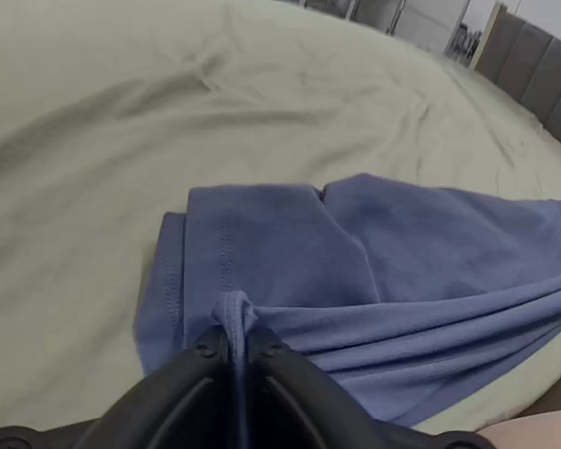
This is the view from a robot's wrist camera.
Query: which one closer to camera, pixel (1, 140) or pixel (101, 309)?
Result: pixel (101, 309)
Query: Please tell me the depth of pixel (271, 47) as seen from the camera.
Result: around 15.9 in
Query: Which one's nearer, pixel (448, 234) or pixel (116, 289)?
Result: pixel (116, 289)
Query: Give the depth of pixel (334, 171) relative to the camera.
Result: around 8.7 in
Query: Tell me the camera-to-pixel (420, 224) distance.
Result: around 8.0 in
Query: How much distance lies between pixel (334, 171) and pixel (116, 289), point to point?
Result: around 6.5 in
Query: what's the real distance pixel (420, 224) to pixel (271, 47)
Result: around 13.5 in
